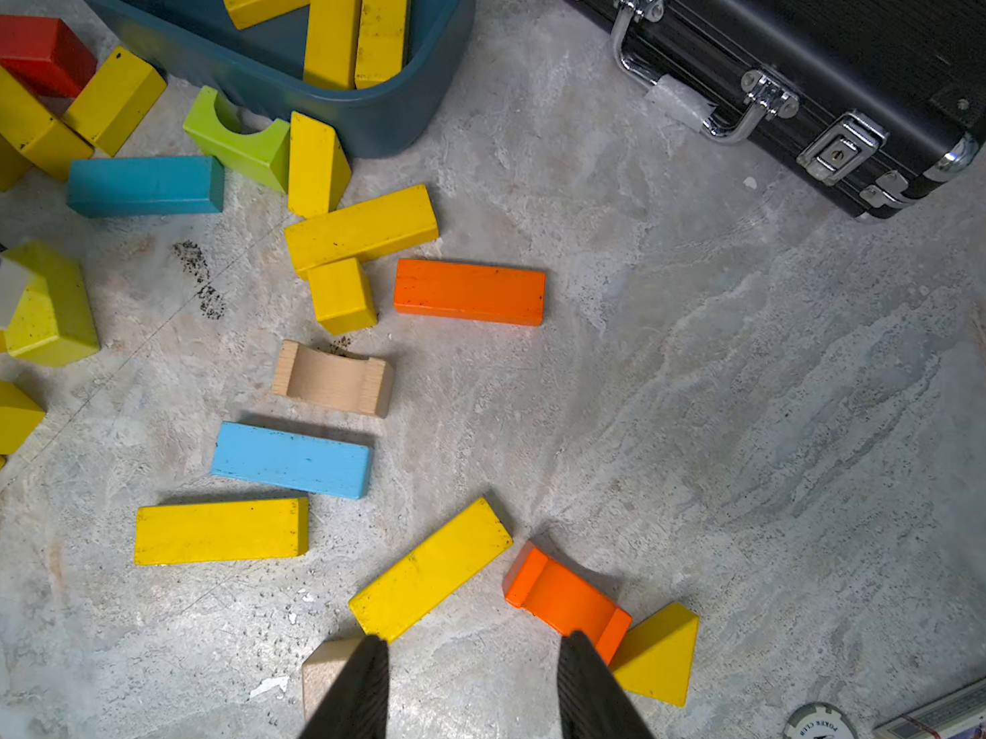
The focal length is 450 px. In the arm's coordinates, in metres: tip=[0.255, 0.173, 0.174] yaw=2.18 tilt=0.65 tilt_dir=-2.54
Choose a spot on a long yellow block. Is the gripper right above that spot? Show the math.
Long yellow block: at (432, 569)
Spot straight below the gripper: (457, 554)
Error right in the image ≈ -0.014 m
Error up in the image ≈ -0.007 m
Image right, in the arm's axes = (cos(yaw), sin(yaw)) = (cos(2.18), sin(2.18)) = (-0.572, 0.820)
Image up, in the arm's axes = (-sin(yaw), cos(yaw)) = (-0.820, -0.572)
Move = error right * image right + error up * image up = -0.014 * (-0.572, 0.820) + (-0.007) * (-0.820, -0.572) = (0.014, -0.007) m
Target = tip + move = (0.255, 0.173) + (0.014, -0.007) = (0.269, 0.166) m
Length of the move = sqrt(0.014^2 + (-0.007)^2) = 0.016 m
Lined up (within 0.02 m)? 0.016 < 0.02, so yes
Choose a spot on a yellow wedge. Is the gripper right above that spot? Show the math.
Yellow wedge: at (658, 653)
Spot straight below the gripper: (457, 554)
Error right in the image ≈ 0.101 m
Error up in the image ≈ -0.042 m
Image right, in the arm's axes = (cos(yaw), sin(yaw)) = (cos(2.18), sin(2.18)) = (-0.572, 0.820)
Image up, in the arm's axes = (-sin(yaw), cos(yaw)) = (-0.820, -0.572)
Move = error right * image right + error up * image up = 0.101 * (-0.572, 0.820) + (-0.042) * (-0.820, -0.572) = (-0.023, 0.107) m
Target = tip + move = (0.255, 0.173) + (-0.023, 0.107) = (0.232, 0.280) m
Length of the move = sqrt((-0.023)^2 + 0.107^2) = 0.109 m
Lined up (within 0.02 m)? 0.109 >= 0.02, so no
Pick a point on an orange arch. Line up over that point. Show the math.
Orange arch: at (567, 603)
Spot straight below the gripper: (457, 554)
Error right in the image ≈ 0.059 m
Error up in the image ≈ -0.023 m
Image right, in the arm's axes = (cos(yaw), sin(yaw)) = (cos(2.18), sin(2.18)) = (-0.572, 0.820)
Image up, in the arm's axes = (-sin(yaw), cos(yaw)) = (-0.820, -0.572)
Move = error right * image right + error up * image up = 0.059 * (-0.572, 0.820) + (-0.023) * (-0.820, -0.572) = (-0.015, 0.062) m
Target = tip + move = (0.255, 0.173) + (-0.015, 0.062) = (0.240, 0.235) m
Length of the move = sqrt((-0.015)^2 + 0.062^2) = 0.064 m
Lined up before the move (within 0.02 m)? 0.064 >= 0.02, so no
